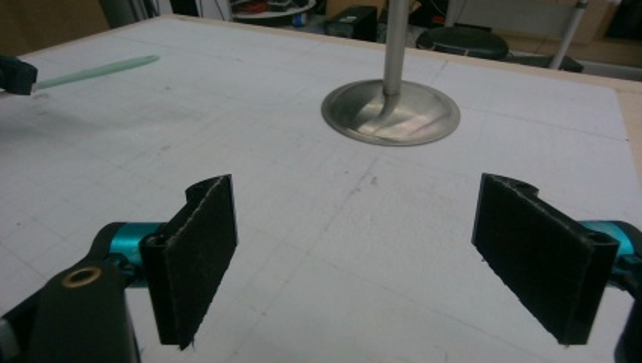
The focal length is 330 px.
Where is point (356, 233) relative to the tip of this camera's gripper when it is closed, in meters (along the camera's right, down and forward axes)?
(0.016, 0.028, 0.117)

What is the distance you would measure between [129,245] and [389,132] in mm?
273

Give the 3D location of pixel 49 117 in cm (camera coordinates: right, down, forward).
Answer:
(-30.9, -7.4, 37.1)

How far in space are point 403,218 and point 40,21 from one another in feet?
6.509

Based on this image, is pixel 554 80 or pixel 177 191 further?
pixel 554 80

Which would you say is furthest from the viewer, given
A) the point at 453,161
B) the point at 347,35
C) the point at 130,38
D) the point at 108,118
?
the point at 347,35

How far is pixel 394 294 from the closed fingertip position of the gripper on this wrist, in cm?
10.6

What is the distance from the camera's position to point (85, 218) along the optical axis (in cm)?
24.8

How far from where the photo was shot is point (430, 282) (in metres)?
0.199

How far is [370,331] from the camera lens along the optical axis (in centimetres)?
17.7

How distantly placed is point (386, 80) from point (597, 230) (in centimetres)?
28.9

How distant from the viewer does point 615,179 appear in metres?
0.263

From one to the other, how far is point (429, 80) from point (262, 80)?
0.213 m

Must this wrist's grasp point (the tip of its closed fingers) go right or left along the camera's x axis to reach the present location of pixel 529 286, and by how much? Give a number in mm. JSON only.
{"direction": "right", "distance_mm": 42}

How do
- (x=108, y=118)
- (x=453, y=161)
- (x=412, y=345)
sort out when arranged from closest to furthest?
(x=412, y=345), (x=453, y=161), (x=108, y=118)

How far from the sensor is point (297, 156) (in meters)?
0.299

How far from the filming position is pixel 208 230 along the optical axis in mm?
81

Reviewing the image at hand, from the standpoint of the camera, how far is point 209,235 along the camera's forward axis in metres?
0.082

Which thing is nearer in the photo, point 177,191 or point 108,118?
point 177,191

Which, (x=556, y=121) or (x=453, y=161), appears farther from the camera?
(x=556, y=121)

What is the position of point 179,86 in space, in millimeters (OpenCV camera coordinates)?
(-182, -122, 422)

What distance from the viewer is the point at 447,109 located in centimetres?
34.2

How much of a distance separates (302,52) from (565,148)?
36.9 centimetres

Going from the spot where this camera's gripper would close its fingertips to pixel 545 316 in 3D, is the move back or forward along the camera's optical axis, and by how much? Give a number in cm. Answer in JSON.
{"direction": "back", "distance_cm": 3.8}

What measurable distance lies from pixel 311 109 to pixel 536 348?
0.285m

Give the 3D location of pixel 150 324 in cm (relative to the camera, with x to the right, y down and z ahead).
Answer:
(-9.6, 8.1, 18.4)

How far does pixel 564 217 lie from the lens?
0.240 ft
